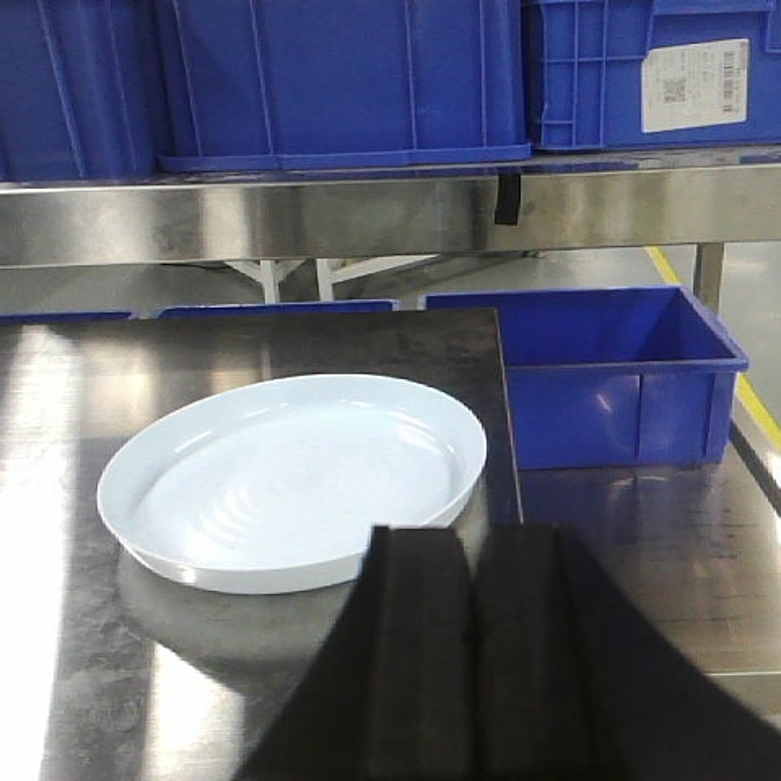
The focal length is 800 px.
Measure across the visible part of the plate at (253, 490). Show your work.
True size ≈ 17.4 cm
Opposite edges: (101, 516), (485, 452)
Size in the image = sqrt((485 - 101)^2 + (516 - 452)^2) = 389 px
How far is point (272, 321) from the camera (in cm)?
62.1
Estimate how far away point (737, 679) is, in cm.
79.3
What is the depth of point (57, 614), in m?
0.322
